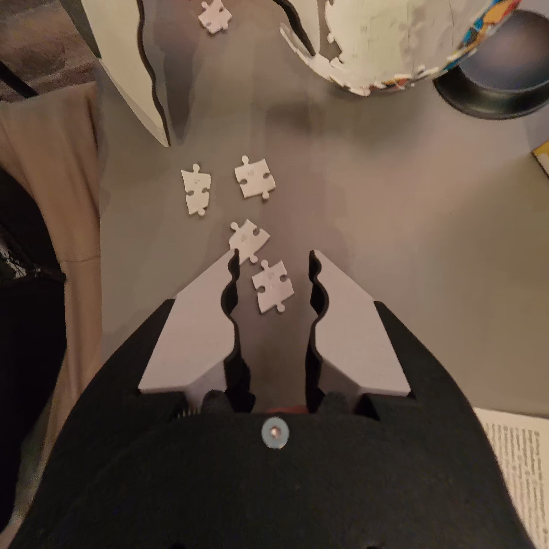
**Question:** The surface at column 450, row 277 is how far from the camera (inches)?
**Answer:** Estimated at 6.3 inches.

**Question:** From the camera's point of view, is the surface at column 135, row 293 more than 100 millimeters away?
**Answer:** Yes.

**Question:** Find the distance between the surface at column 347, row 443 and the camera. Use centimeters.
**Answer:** The depth is 4.8 centimeters.

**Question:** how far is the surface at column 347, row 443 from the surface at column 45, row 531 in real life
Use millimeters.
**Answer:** Straight line: 56 millimeters.

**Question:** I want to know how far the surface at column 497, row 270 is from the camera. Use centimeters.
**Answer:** It's about 15.6 centimeters away.

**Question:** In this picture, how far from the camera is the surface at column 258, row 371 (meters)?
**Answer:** Approximately 0.164 meters.

